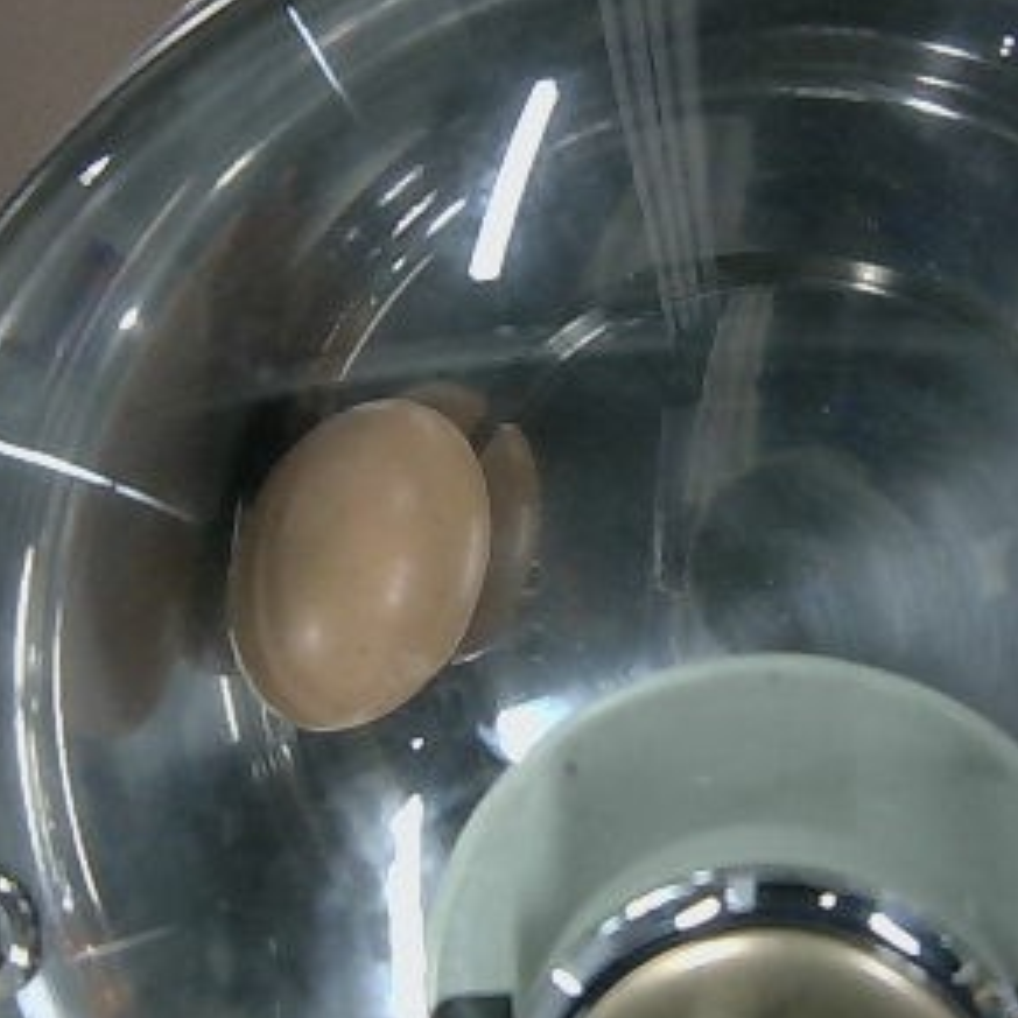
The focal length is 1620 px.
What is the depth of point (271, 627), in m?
0.262
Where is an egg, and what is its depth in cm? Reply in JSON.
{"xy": [365, 533], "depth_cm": 26.5}
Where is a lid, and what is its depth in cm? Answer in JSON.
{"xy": [995, 278], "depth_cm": 27.2}
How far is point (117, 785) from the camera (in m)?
0.238
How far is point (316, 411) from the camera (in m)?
0.270
